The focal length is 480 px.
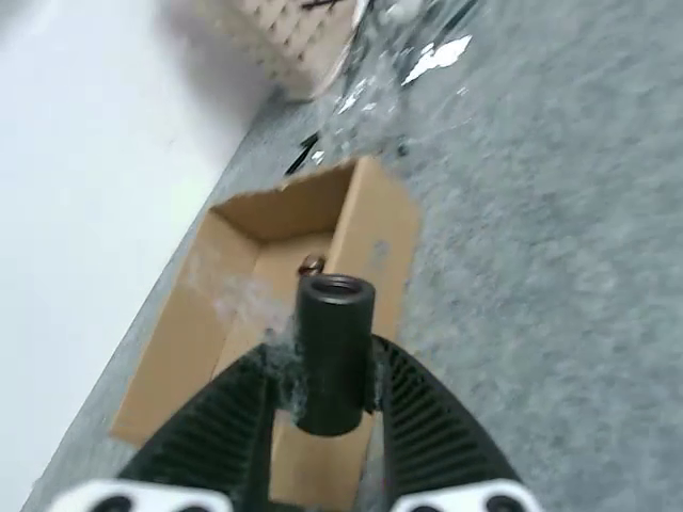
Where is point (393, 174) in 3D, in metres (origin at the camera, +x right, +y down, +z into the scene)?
(0.023, -0.049, 0.287)

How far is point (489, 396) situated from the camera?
181 mm

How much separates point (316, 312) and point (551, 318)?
4.19 inches

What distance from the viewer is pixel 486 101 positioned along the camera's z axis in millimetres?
261

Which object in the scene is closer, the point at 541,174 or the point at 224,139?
the point at 541,174

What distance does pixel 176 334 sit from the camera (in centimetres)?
29.6

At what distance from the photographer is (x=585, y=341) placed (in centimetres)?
16.7

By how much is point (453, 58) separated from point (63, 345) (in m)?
0.39

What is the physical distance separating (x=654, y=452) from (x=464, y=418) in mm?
83

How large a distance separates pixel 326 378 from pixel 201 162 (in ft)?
1.32

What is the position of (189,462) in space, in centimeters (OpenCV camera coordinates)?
(-2.8, 3.5, 8.3)

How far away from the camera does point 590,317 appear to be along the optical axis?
16.9 centimetres

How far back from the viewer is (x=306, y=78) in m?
0.40

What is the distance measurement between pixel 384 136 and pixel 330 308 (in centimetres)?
21.1

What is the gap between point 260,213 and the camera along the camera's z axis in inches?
12.04

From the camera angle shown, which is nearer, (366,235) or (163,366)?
(366,235)

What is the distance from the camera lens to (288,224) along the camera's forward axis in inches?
12.14

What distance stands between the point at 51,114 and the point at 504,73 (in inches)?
13.73

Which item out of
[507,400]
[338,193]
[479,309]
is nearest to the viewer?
[507,400]

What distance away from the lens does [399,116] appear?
302mm

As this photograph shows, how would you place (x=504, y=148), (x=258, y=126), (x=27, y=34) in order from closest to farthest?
(x=504, y=148) → (x=27, y=34) → (x=258, y=126)

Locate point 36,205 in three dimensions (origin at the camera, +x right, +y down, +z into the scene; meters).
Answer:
(-0.258, -0.042, 0.393)

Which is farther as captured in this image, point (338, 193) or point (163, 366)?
point (163, 366)
